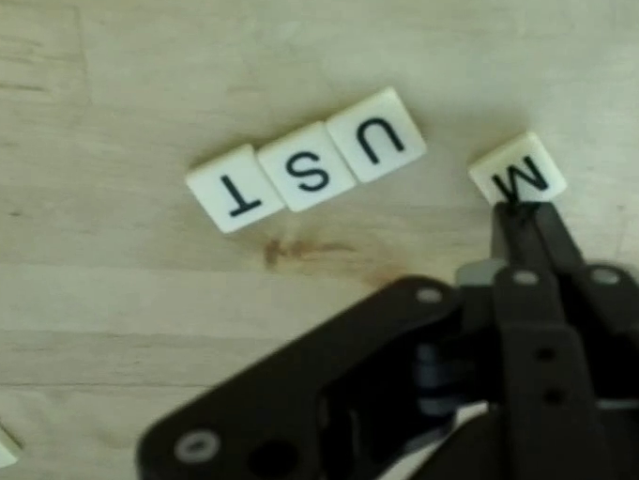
**How far off is the tile at x=376, y=136 from whoever took this picture (m)? Number only.**
0.165

**Give me the width of the tile at x=376, y=136, please. Report lengths in m. Number only.**
0.019

